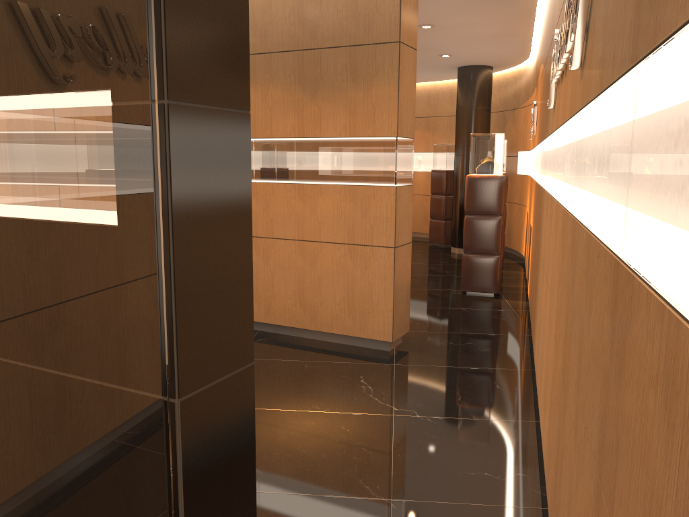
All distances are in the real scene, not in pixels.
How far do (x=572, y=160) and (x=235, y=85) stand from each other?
1.45m

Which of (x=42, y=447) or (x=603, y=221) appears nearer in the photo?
(x=42, y=447)

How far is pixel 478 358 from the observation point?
510cm

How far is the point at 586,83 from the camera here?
209cm

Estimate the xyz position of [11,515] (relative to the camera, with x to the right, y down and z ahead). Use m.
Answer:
(-0.69, 0.54, 1.24)

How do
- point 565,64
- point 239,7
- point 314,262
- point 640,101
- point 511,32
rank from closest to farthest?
point 640,101 → point 239,7 → point 565,64 → point 314,262 → point 511,32

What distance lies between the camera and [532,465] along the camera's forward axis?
3301mm

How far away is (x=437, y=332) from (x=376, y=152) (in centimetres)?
194

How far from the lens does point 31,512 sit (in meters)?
1.29

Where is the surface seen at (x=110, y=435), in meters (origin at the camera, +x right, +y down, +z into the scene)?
(-0.60, 0.46, 1.54)

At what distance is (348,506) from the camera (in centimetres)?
289

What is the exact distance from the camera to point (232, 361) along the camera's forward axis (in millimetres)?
2029

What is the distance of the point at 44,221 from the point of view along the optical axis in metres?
1.28

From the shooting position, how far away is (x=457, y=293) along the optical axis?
7591 mm

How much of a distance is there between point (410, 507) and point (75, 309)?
2.07 m

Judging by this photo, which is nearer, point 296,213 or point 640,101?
point 640,101

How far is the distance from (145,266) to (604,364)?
3.95 ft

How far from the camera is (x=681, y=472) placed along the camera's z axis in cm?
76

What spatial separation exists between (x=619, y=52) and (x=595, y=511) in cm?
109

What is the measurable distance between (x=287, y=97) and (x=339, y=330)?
2.13m

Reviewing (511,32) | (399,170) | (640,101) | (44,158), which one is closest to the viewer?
(640,101)

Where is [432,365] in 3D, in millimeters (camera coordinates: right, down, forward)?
(723, 878, 4913)

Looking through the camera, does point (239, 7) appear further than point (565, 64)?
No
